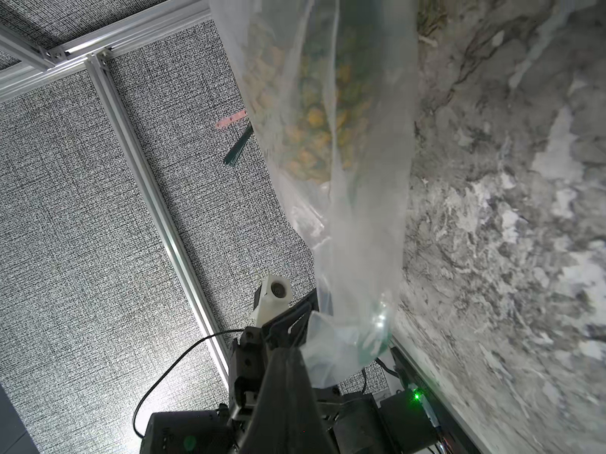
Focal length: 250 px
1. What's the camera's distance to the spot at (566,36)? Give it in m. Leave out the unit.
0.087
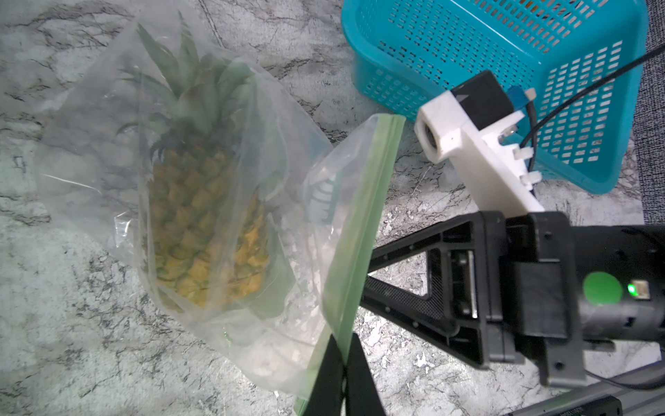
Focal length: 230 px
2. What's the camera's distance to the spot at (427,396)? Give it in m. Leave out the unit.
0.308
